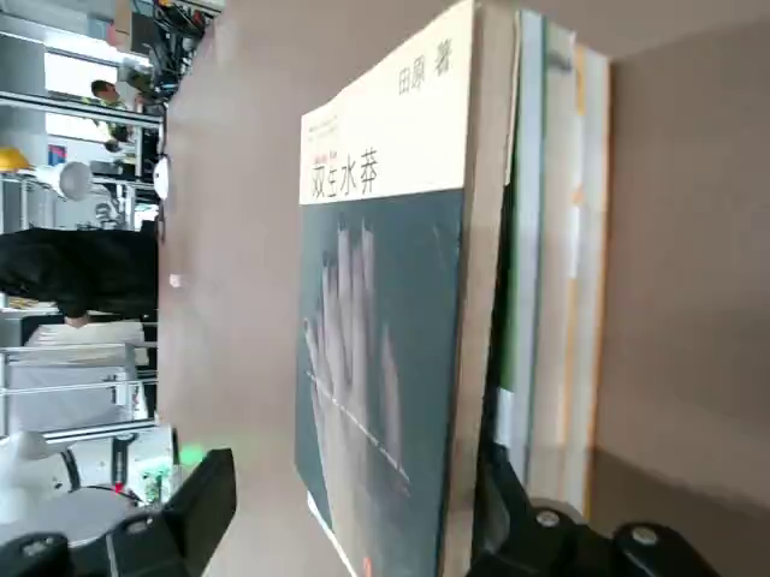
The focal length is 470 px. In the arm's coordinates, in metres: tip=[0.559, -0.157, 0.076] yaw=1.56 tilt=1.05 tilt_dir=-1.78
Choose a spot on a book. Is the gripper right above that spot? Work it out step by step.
Book: pixel (385, 349)
Spot straight below the gripper: (400, 446)
Offset right in the image ≈ -0.009 m
Offset up in the image ≈ 0.033 m
Image right, in the arm's axes = (cos(yaw), sin(yaw)) = (cos(1.56), sin(1.56)) = (0.011, 1.000)
Image up, in the arm's axes = (-sin(yaw), cos(yaw)) = (-1.000, 0.011)
Move = offset right × image right + offset up × image up = -0.009 × (0.011, 1.000) + 0.033 × (-1.000, 0.011) = (-0.033, -0.009) m
Goal = tip + move = (0.559, -0.157) + (-0.033, -0.009) = (0.526, -0.166) m
Distance to move = √((-0.033)² + (-0.009)²) = 0.034 m
Lined up (within 0.02 m)? 0.034 ≥ 0.02, so no
